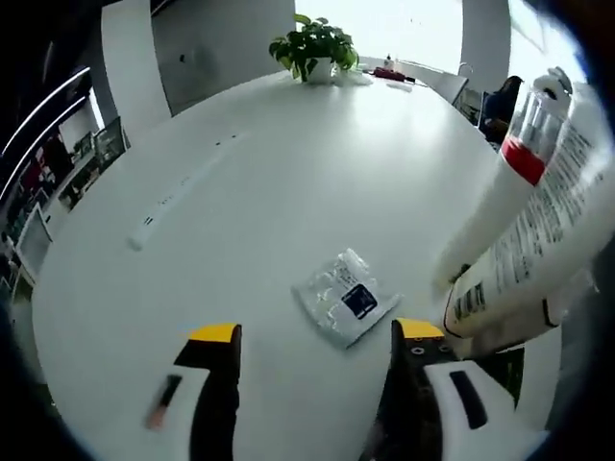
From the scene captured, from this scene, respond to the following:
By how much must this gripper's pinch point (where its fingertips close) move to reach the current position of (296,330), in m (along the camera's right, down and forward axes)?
(-0.008, 0.022, 0.010)

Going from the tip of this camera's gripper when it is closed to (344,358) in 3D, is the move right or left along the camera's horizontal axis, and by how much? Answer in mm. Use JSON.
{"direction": "right", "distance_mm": 26}

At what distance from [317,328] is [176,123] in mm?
793

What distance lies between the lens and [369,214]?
0.202 m

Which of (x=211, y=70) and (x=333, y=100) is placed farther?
(x=211, y=70)

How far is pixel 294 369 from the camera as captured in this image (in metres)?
0.116

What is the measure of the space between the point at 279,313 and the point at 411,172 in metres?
0.242

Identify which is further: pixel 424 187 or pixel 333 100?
pixel 333 100

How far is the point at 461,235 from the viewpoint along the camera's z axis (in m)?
0.117

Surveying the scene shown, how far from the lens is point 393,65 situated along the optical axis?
947mm

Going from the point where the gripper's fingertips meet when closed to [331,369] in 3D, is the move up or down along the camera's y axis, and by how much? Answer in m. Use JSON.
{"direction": "down", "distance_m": 0.044}

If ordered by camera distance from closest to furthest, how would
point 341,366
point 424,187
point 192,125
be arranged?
point 341,366, point 424,187, point 192,125

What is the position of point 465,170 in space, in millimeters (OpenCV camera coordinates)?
(261, -102, 259)

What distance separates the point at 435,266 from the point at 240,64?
2.833 metres

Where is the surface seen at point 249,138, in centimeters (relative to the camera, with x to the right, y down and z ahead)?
(-11.5, -17.2, 33.9)

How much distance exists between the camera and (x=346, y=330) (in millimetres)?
130

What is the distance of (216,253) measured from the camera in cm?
18.1

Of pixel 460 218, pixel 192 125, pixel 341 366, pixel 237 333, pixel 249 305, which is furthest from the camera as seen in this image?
pixel 192 125

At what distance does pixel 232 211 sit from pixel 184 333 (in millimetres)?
139

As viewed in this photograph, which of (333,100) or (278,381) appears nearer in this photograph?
(278,381)

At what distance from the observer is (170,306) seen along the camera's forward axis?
14.4cm

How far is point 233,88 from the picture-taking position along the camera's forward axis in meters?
0.854

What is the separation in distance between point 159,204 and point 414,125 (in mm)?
521

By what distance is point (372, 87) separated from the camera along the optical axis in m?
0.652

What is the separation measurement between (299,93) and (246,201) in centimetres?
55.4

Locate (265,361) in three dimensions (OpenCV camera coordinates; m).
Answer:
(-0.032, 0.092, 0.120)

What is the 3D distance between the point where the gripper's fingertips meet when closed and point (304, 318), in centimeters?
2.1
